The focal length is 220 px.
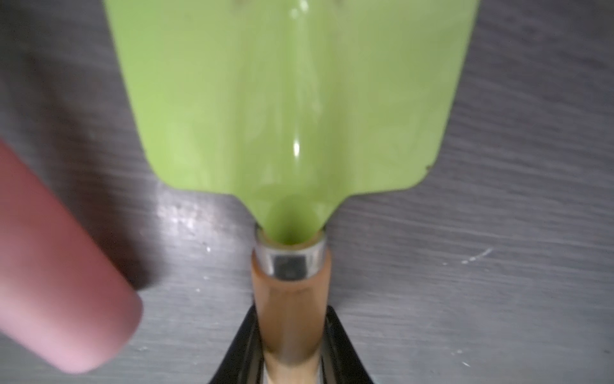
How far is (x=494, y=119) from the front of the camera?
0.207 ft

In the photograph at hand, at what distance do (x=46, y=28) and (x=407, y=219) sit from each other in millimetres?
109

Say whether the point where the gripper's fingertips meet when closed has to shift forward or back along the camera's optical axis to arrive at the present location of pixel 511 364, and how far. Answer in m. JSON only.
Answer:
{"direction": "forward", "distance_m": 0.037}

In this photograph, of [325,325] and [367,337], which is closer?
[325,325]

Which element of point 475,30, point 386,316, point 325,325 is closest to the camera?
point 475,30

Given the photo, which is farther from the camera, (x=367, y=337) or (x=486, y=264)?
(x=367, y=337)

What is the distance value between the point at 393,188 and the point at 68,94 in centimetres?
9.1

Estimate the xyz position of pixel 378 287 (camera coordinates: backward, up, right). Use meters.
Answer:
(-0.094, -0.039, 0.035)

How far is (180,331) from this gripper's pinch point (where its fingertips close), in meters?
0.057

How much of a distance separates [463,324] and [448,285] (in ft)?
0.111

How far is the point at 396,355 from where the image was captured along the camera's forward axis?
4.75 inches

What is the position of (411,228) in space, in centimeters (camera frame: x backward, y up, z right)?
(-8.0, -1.2, 4.2)

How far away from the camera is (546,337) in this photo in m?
0.120

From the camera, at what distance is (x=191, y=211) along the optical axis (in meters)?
0.072

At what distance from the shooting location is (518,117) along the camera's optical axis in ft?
0.207

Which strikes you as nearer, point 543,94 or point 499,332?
point 543,94

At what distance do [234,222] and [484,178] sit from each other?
0.086 meters

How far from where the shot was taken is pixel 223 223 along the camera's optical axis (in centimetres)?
7.5

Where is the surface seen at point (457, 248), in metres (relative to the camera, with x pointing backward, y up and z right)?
(-0.086, -0.021, 0.064)

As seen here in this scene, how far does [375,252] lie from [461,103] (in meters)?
0.054

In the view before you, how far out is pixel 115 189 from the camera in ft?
0.218

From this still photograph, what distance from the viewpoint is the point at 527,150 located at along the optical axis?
0.068 metres

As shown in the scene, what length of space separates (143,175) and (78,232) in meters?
0.023

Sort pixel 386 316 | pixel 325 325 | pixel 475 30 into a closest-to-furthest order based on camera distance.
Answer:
pixel 475 30 < pixel 325 325 < pixel 386 316

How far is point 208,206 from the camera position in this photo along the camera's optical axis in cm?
7.2

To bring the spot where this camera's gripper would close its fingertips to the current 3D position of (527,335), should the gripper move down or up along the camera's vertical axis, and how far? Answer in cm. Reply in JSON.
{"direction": "down", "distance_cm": 2.2}

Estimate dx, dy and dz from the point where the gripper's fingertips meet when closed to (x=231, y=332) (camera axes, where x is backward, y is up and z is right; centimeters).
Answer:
(-0.9, -1.2, -3.3)
